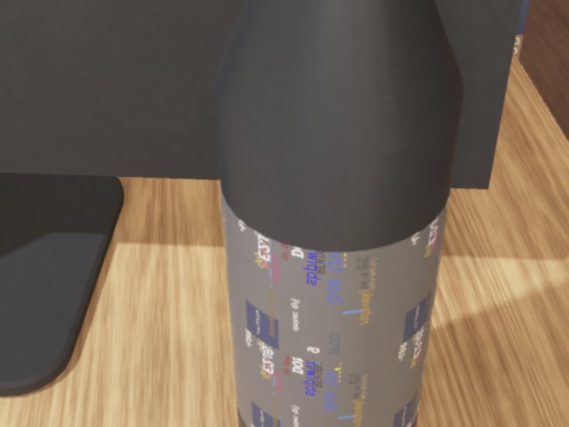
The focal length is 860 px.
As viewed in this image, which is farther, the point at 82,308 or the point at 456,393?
the point at 82,308

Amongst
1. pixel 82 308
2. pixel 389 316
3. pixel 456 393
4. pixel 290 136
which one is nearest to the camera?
pixel 290 136

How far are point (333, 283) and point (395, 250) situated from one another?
0.070 ft

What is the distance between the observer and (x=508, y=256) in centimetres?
47.4

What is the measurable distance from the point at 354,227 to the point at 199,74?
153 millimetres

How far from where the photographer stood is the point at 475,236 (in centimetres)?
48.7

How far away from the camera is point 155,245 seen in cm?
48.3

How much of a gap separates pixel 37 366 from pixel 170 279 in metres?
0.088

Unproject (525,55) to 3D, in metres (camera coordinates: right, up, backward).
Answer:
(0.699, 0.457, -2.490)

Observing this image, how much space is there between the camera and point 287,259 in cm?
26.2

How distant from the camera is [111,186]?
509 millimetres

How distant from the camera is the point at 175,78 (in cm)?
37.8

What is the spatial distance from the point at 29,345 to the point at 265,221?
20.5 cm

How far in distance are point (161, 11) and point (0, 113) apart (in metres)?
0.097

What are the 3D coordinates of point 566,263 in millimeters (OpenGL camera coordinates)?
(154, -27, -469)

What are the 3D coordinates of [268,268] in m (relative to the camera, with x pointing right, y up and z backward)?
(-0.005, -0.017, -0.269)

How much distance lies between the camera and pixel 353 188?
0.788ft

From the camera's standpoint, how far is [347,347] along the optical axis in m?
0.283

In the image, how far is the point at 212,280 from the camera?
462mm

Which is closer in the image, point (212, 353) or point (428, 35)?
point (428, 35)

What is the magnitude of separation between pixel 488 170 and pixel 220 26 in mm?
140

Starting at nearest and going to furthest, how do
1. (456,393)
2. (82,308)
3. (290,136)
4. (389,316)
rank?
(290,136) → (389,316) → (456,393) → (82,308)

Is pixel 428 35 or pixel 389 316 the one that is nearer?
pixel 428 35
